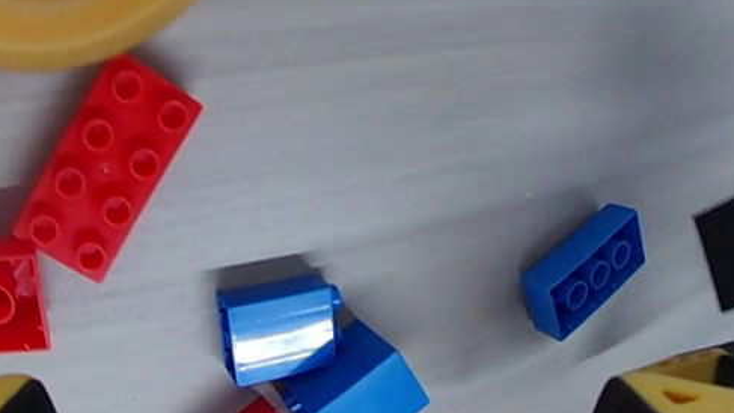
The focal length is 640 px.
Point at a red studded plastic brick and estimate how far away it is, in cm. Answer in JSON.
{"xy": [107, 168], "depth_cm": 17.8}
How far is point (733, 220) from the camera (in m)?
0.184
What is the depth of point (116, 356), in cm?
20.2
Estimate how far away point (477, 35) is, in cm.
24.7
